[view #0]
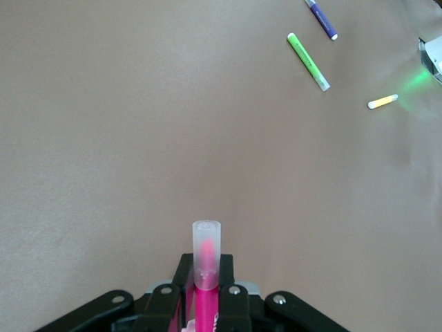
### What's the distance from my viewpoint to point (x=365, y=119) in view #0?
The depth is 0.544 metres.

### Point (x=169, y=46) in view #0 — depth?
0.376 metres from the camera.

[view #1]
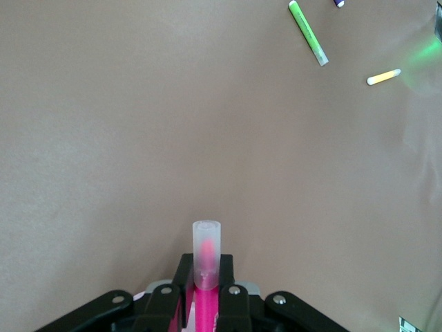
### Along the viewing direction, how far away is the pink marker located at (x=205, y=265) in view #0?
The pink marker located at (x=205, y=265) in view #0 sits about 0.139 metres away.

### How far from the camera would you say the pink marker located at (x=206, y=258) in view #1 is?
I'd say 0.138 metres.

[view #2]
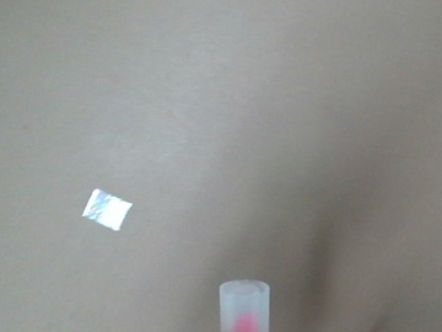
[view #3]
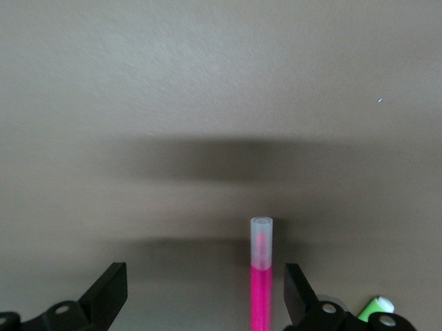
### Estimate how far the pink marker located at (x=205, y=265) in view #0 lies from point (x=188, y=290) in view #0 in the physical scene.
approx 0.015 metres

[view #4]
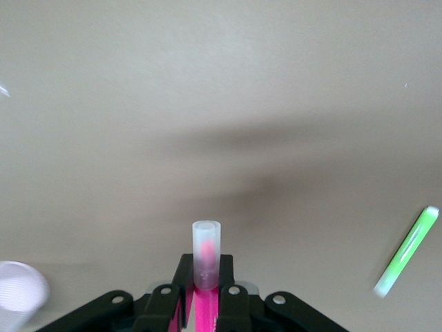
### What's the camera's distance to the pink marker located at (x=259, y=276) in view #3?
About 0.196 metres.

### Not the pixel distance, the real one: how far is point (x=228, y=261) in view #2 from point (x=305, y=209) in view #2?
It comes to 0.075 metres.

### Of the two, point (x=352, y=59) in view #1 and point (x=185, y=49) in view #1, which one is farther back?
It would be point (x=352, y=59) in view #1.

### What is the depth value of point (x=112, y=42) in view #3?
It's 0.165 metres away.

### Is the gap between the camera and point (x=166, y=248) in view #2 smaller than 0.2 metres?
No

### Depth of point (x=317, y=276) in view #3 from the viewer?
Somewhere near 0.204 metres.

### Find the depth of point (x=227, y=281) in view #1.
It's about 0.129 metres away.

